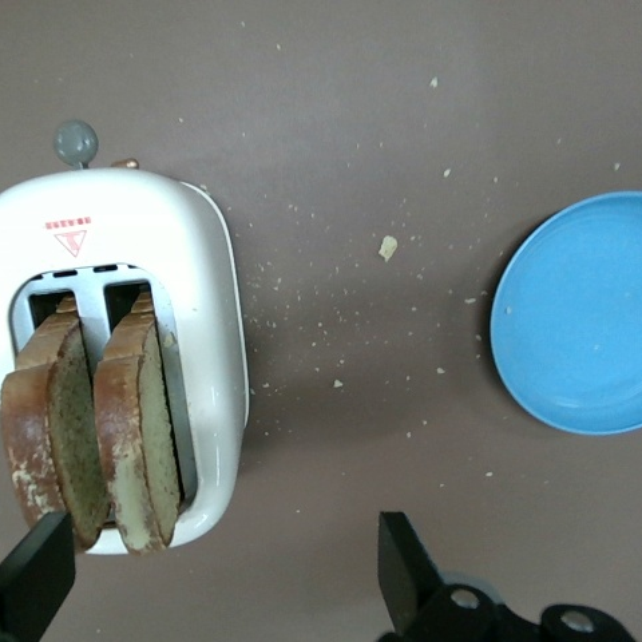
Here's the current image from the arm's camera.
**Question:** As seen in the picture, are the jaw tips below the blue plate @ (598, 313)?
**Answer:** yep

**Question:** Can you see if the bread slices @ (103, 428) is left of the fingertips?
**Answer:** yep

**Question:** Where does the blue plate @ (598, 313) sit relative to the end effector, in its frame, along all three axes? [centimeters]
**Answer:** 29.5 right, then 5.0 up, then 27.4 forward

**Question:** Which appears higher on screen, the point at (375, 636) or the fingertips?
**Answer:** the fingertips

